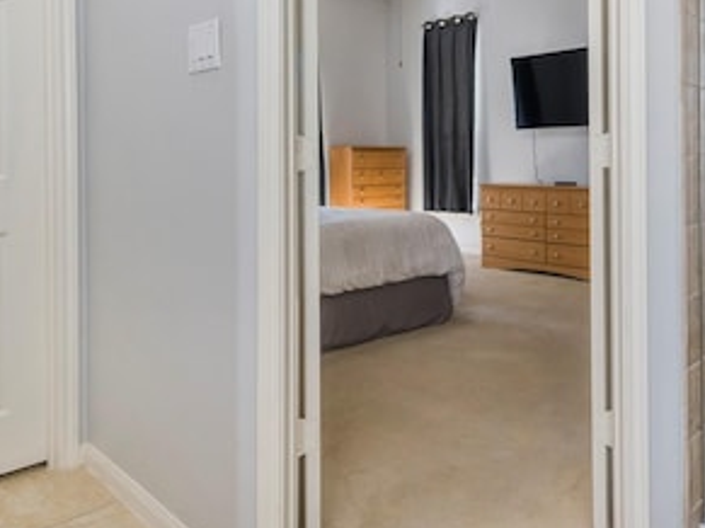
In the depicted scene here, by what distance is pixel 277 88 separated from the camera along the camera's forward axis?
150cm

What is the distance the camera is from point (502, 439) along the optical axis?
2.43 metres

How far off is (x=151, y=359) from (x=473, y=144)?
479cm

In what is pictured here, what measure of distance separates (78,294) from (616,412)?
1742 millimetres

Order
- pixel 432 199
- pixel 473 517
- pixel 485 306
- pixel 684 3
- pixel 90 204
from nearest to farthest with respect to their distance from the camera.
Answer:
pixel 684 3 → pixel 473 517 → pixel 90 204 → pixel 485 306 → pixel 432 199

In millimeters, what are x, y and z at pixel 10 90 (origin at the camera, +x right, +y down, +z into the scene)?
(-1048, -569, 2250)

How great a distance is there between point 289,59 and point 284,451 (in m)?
0.91

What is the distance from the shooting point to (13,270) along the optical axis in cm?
235

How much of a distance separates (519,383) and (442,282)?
115 centimetres

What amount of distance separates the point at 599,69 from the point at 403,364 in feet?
6.91

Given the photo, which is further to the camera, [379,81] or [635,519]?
[379,81]

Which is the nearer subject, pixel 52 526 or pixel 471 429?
pixel 52 526

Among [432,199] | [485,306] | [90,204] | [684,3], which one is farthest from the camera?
[432,199]

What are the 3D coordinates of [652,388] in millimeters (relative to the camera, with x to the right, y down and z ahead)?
(712, 293, 1480)

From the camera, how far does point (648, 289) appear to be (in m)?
1.44

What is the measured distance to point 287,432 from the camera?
5.41 ft

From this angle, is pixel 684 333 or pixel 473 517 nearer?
pixel 684 333

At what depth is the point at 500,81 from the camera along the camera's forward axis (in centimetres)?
594

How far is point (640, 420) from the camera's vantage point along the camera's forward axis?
1483 millimetres

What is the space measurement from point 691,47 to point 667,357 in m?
0.74

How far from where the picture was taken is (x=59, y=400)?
245 cm

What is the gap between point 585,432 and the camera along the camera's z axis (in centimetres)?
242

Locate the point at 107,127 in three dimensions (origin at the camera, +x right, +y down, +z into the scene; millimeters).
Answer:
(-728, -440, 2154)
